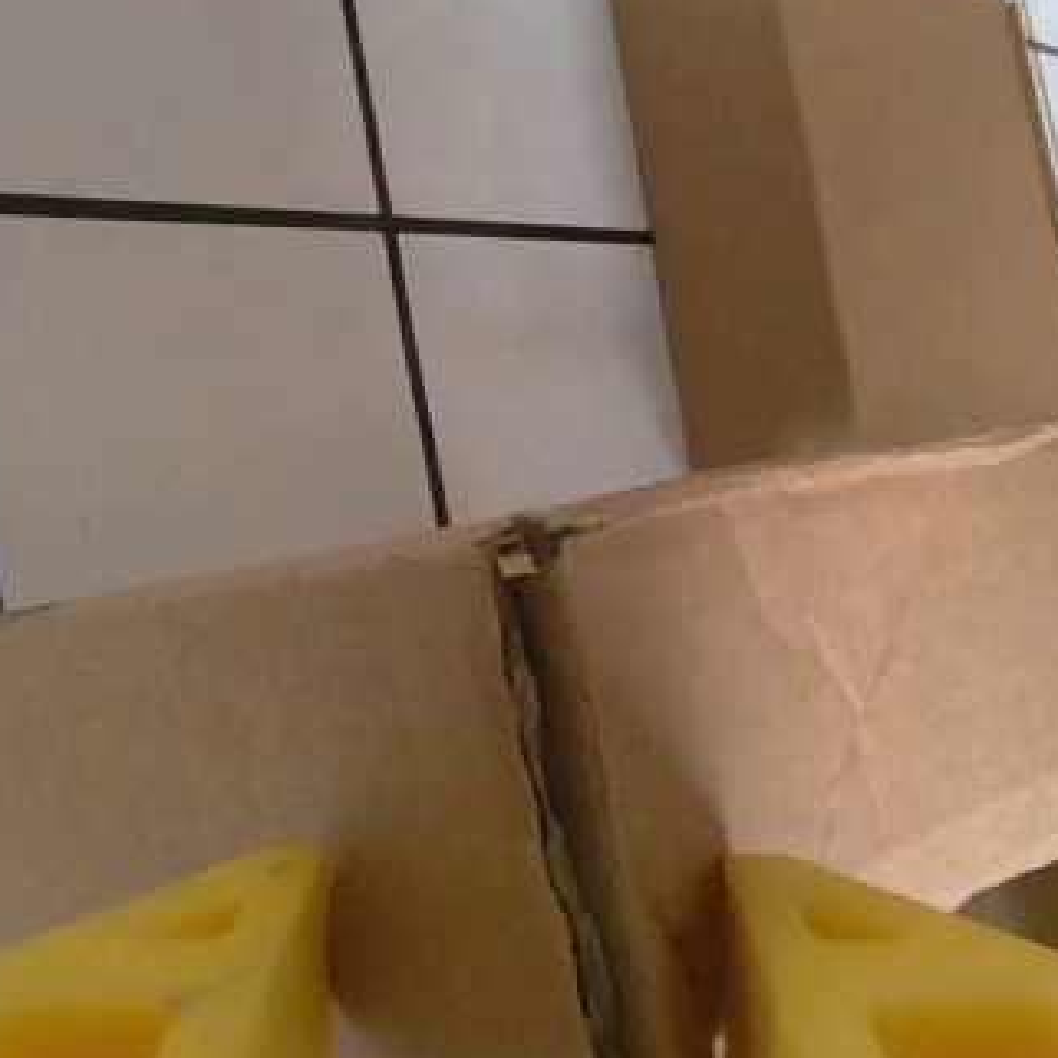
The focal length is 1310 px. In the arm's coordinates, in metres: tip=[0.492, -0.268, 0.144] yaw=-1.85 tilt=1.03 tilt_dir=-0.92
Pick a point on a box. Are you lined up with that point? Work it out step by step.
Box: pixel (868, 281)
Where the gripper would land, going straight down: (511, 920)
Gap right in the image ≈ 0.203 m
Gap up in the image ≈ 0.138 m
Image right, in the arm's axes = (cos(yaw), sin(yaw)) = (cos(-1.85), sin(-1.85)) = (-0.276, -0.961)
Image up, in the arm's axes = (-sin(yaw), cos(yaw)) = (0.961, -0.276)
Move = gap right × image right + gap up × image up = 0.203 × (-0.276, -0.961) + 0.138 × (0.961, -0.276) = (0.077, -0.233) m
Target = tip + move = (0.492, -0.268) + (0.077, -0.233) = (0.569, -0.501) m
Length of the move = √(0.077² + (-0.233)²) = 0.245 m
Lined up (within 0.02 m)? 0.245 ≥ 0.02, so no
